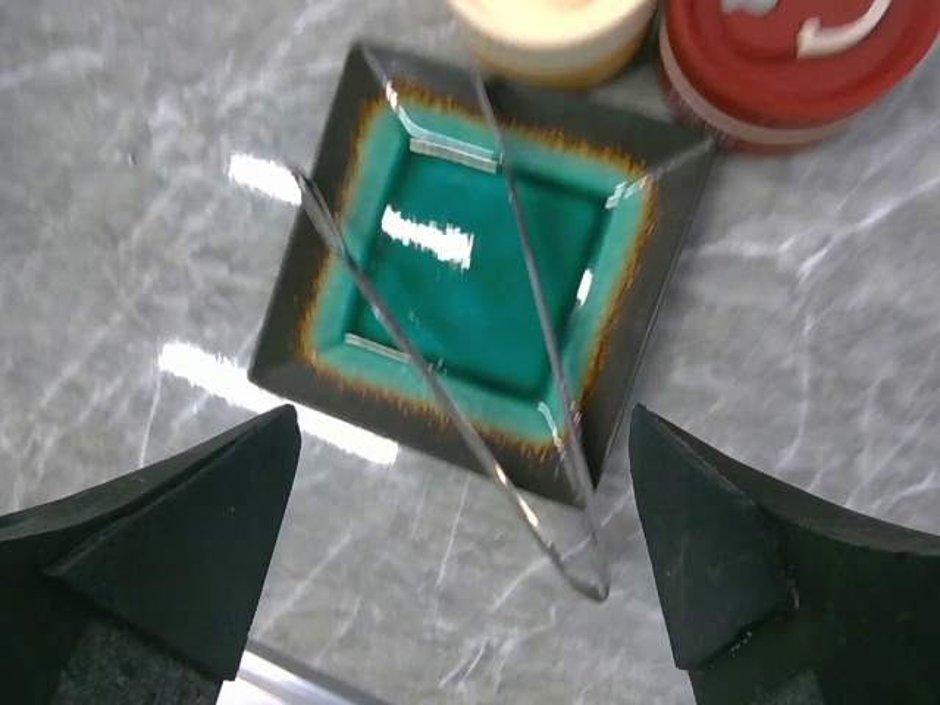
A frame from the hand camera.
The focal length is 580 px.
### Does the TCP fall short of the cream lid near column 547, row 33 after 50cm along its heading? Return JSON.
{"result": false}

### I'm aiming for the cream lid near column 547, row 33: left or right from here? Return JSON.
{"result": "right"}

